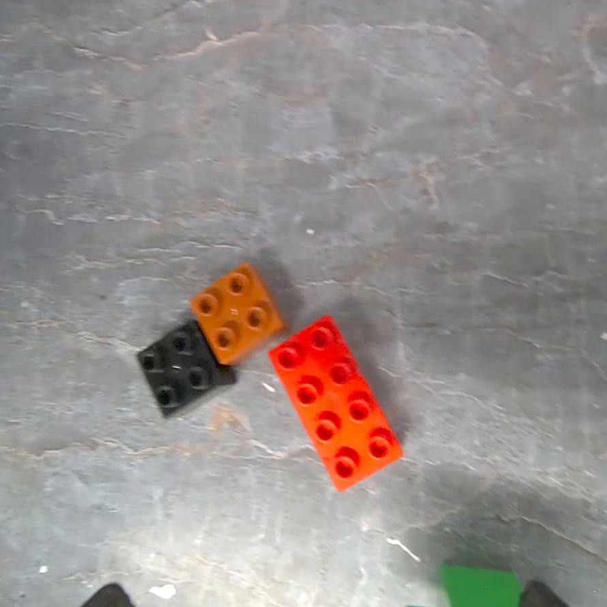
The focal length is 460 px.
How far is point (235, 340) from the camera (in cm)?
19.7
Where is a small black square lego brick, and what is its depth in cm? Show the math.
Location: (181, 370)
Opposite edges: (163, 335), (202, 400)
Span in the image = sqrt((202 - 163)^2 + (400 - 335)^2) = 76 px
True span: about 3.2 cm
Depth = focal length * true span / span in the image = 460 * 3.2 / 76 = 19.4 cm
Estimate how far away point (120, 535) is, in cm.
22.4
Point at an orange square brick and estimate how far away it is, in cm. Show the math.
Location: (236, 310)
Opposite edges: (206, 336), (270, 294)
Span in the image = sqrt((270 - 206)^2 + (336 - 294)^2) = 77 px
True span: about 3.3 cm
Depth = focal length * true span / span in the image = 460 * 3.3 / 77 = 19.7 cm
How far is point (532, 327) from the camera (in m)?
0.20
